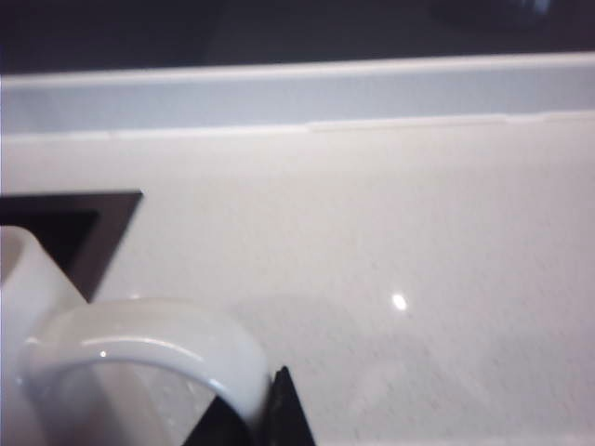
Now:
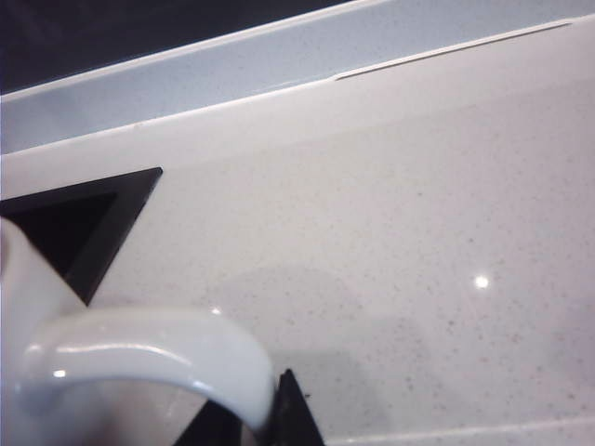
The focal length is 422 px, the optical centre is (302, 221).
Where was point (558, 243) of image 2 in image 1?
[474, 331]
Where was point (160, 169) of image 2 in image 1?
[141, 194]
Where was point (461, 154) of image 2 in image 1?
[411, 234]
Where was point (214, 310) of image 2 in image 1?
hidden
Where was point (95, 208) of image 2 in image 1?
[73, 225]
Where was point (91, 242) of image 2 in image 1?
[75, 265]
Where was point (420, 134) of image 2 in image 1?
[379, 206]
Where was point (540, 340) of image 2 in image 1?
[454, 410]
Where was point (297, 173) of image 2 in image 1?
[273, 224]
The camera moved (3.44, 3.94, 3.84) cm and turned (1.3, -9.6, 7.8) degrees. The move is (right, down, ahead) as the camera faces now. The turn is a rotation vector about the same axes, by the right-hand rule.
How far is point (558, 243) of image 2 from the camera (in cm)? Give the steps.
In image 1: (474, 331)
Lens distortion: small
Without the rotation = (474, 331) rotated by (-1.3, 9.6, -7.8) degrees = (581, 320)
Shift in y = 320 - 243 = 77 px
Pixels from centre = 320 - 221 = 99 px
Depth = (focal length * move down - pixels from centre * move ahead) / shift = (422 * 3.94 - 99 * 3.84) / 77 = (1662.68 - 380.16) / 77 = 1282.52 / 77 = 16.7 cm
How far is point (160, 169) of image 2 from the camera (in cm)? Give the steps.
In image 1: (141, 194)
Lens distortion: small
Without the rotation = (141, 194) rotated by (-1.3, 9.6, -7.8) degrees = (216, 221)
Shift in x = 216 - 160 = 56 px
Pixels from centre = 216 - 302 = -86 px
Depth = (focal length * move right - pixels from centre * move ahead) / shift = (422 * 3.44 - (-86) * 3.84) / 56 = (1451.68 - (-330.24)) / 56 = 1781.92 / 56 = 31.8 cm
